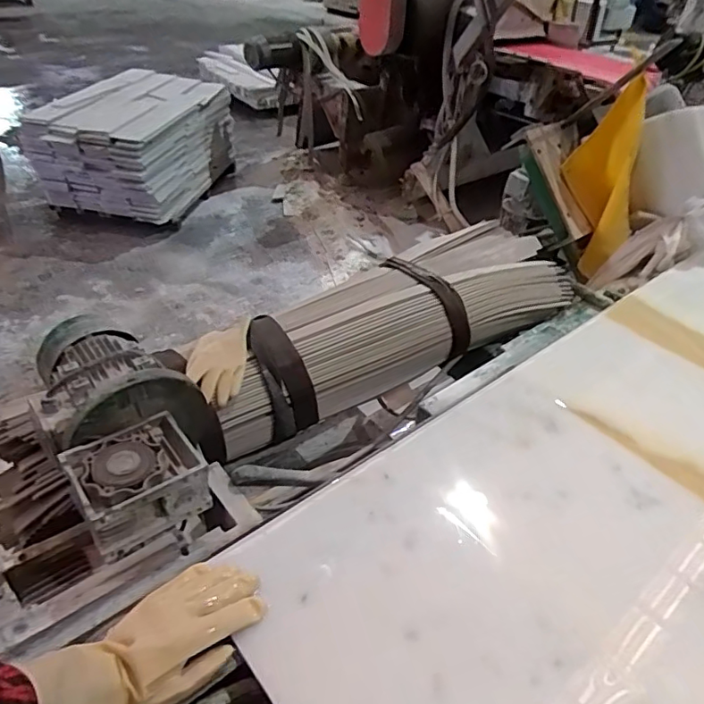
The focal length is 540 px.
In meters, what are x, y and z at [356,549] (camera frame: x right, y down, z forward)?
(0.005, 0.244, 0.670)

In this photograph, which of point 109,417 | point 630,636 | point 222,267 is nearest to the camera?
point 630,636

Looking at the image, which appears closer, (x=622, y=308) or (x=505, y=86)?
(x=622, y=308)

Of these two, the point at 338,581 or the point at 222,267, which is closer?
the point at 338,581

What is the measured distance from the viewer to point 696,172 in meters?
1.266

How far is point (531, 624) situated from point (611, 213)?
3.522 feet

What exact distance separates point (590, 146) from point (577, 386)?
68.4cm

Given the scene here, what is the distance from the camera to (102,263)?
2.448 meters

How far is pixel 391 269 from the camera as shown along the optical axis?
1.253 metres

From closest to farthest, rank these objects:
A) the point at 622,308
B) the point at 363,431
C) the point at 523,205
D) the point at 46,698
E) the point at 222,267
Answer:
the point at 46,698
the point at 622,308
the point at 363,431
the point at 523,205
the point at 222,267

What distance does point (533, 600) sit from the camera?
63.0 centimetres

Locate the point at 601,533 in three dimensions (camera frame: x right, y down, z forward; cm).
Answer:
(32.2, 23.5, 70.1)

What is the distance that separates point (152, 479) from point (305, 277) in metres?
1.883

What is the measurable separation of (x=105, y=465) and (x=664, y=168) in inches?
52.93

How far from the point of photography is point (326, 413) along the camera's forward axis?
108.0 centimetres

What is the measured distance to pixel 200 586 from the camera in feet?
1.976

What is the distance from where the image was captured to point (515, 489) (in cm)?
74.7

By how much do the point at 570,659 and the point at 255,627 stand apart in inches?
13.24

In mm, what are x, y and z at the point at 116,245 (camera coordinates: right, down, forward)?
(-1152, -522, 2657)

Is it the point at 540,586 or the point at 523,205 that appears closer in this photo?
the point at 540,586

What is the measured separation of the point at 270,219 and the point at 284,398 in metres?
2.055

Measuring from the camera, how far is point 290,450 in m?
1.121

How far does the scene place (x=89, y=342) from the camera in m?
0.806
